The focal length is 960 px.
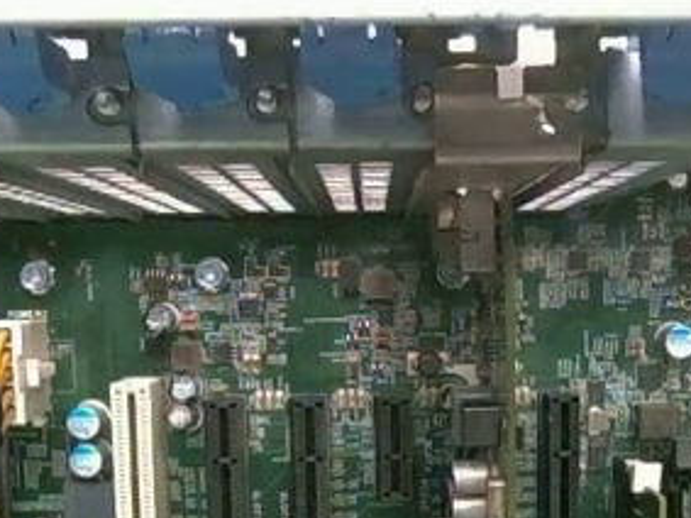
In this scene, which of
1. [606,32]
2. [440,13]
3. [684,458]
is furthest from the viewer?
[684,458]

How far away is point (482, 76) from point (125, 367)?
0.464ft

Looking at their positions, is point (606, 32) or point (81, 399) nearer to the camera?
point (606, 32)

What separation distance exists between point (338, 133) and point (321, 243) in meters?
0.109

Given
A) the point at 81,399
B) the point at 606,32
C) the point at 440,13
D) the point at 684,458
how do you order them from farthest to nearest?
the point at 81,399 > the point at 684,458 > the point at 606,32 > the point at 440,13

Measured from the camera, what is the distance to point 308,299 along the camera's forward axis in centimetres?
23.9

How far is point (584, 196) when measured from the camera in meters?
0.193

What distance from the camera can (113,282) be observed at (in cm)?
24.1

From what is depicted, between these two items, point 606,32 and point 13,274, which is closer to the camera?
point 606,32

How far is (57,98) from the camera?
4.97 inches

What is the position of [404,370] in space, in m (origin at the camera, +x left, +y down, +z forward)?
(-0.015, 0.028, 0.237)

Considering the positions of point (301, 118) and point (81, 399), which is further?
point (81, 399)

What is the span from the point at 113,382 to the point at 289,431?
0.142 ft

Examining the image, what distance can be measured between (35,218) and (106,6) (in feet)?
0.505

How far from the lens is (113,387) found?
226mm

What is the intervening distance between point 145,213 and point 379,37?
12.0cm

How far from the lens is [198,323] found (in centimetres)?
23.9

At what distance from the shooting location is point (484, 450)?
0.186 meters

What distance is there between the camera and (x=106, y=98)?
130mm

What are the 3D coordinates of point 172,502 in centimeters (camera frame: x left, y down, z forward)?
(4.3, 6.0, 23.7)

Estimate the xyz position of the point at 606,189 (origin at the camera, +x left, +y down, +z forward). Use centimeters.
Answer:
(-5.0, -1.3, 18.4)

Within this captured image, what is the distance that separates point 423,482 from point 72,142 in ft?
0.446

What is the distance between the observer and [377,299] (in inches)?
9.37
